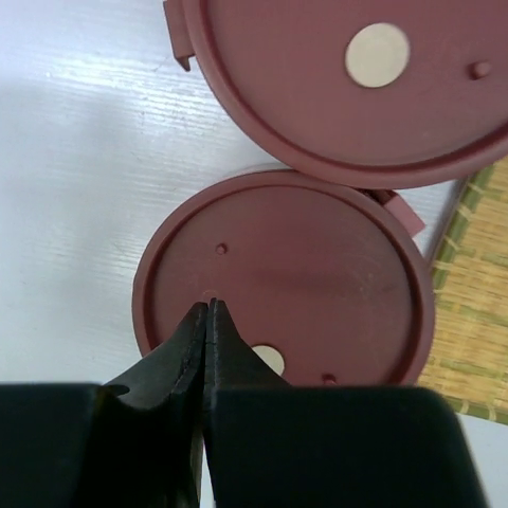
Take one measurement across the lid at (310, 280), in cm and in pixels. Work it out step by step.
Real span ≈ 13.6 cm
Endpoints: (147, 248), (433, 305)
Span in pixels = √((433 - 147)² + (305 - 248)²) = 292 px
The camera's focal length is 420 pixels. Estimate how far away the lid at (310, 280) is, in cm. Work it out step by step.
Depth = focal length · real span / span in pixels = 420 · 13.6 / 292 = 19.6 cm
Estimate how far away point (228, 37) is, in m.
0.149
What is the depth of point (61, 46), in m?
0.247
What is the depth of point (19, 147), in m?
0.269
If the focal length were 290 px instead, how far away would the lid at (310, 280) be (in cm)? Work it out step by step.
Depth = focal length · real span / span in pixels = 290 · 13.6 / 292 = 13.5 cm
